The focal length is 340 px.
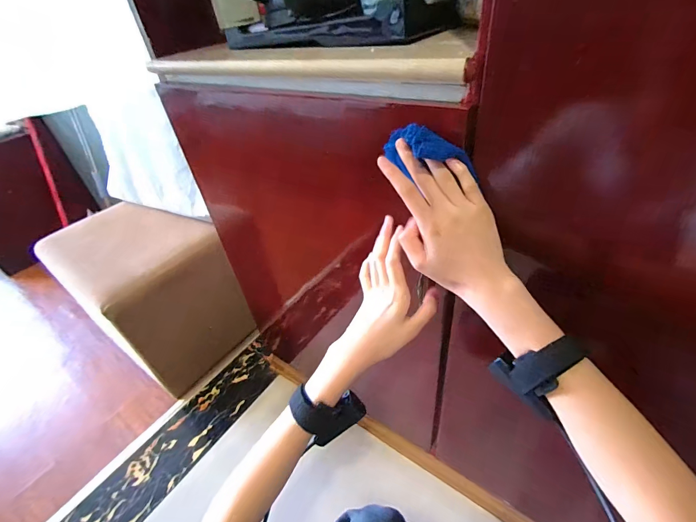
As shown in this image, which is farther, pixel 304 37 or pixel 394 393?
pixel 394 393

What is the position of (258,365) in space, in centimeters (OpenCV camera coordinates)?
(-31.3, 36.5, 117.9)

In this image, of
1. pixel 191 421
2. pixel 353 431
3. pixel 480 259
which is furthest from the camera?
pixel 191 421

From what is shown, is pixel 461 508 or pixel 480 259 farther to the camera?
pixel 461 508

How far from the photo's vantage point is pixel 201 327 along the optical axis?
121.9 centimetres

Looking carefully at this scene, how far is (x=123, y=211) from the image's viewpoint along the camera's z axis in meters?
1.179

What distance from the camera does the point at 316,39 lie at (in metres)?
0.436

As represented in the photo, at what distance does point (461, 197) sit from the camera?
13.28 inches

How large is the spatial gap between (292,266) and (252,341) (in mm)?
326

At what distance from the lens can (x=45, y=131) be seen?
5.268 feet

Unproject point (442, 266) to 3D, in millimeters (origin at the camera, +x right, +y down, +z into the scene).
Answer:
(98, 6, 346)

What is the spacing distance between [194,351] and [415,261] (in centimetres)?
112.3

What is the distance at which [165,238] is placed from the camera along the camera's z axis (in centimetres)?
116.9

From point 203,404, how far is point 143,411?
0.241 metres

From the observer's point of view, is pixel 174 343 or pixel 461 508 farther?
pixel 174 343

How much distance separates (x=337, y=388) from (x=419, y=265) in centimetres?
16.6

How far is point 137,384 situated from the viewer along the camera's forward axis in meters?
1.213

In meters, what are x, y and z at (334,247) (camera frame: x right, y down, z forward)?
(-0.057, -0.057, 1.425)

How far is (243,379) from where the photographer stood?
1.147 m

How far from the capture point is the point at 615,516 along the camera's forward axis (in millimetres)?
272

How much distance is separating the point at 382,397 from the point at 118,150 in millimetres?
1114

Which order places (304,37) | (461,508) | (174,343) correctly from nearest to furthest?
(304,37)
(461,508)
(174,343)

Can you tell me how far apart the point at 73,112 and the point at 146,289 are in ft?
2.650
